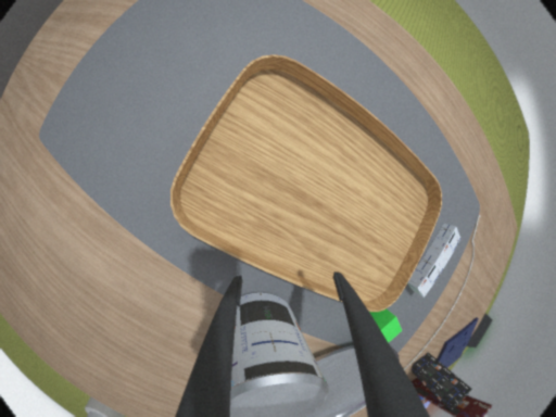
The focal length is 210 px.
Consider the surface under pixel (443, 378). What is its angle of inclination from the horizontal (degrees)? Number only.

90

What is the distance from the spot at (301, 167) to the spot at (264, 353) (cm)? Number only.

15

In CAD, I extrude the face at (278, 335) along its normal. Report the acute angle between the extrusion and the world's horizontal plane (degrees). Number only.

0

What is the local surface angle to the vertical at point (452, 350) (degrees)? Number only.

90

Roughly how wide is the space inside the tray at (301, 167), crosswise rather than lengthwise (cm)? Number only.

17

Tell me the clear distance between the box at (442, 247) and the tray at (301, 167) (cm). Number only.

3

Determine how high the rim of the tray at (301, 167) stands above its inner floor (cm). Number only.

2

